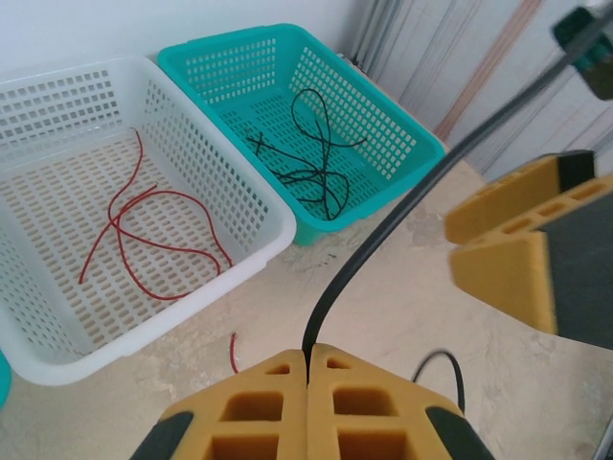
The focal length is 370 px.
Estimate the distance from the camera to the point at (397, 405). I need it in inches. Tell me briefly. -> 2.5 inches, roughly.
I'm trying to tell which is farther from the camera, the point at (336, 96) or the point at (485, 170). Tell me briefly. -> The point at (485, 170) is the more distant one.
Pick the farther one: the point at (23, 160) or the point at (394, 61). Tell me briefly. -> The point at (394, 61), by depth.
Tell me the distance from the viewpoint to the point at (93, 37). I need it in inches. Tell me briefly. -> Roughly 20.1 inches.
Report the depth value at the point at (585, 235). I need it in inches. Tell me briefly. -> Approximately 4.4 inches.
So how far is the point at (394, 61) from the point at (336, 96)? I need it in inches. Tell me briefly. -> My estimate is 10.7 inches.
